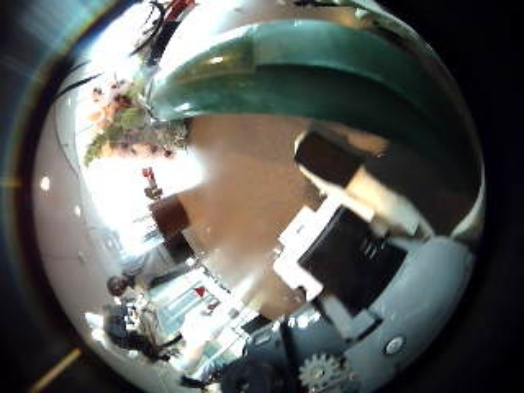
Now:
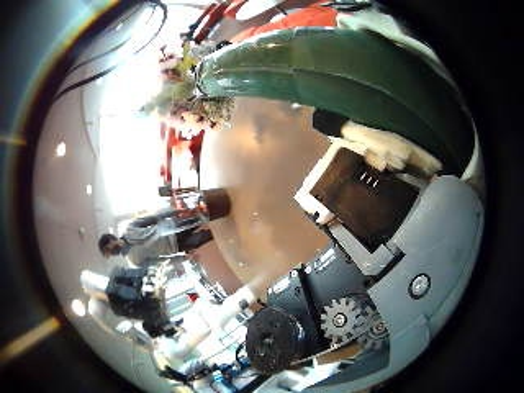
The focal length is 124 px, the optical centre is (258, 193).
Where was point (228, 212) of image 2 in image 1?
[187, 224]
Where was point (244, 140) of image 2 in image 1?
hidden
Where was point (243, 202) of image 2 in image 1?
[194, 215]
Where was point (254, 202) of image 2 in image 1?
[203, 217]
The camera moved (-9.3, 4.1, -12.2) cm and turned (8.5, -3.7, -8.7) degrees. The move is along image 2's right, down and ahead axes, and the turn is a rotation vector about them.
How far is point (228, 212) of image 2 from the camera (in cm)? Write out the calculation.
In image 1: (187, 224)
Lens distortion: too large to triangulate
Depth ≈ 45.2 cm
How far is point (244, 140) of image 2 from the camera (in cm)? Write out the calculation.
In image 1: hidden, so can't triangulate
Depth ≈ 33.8 cm
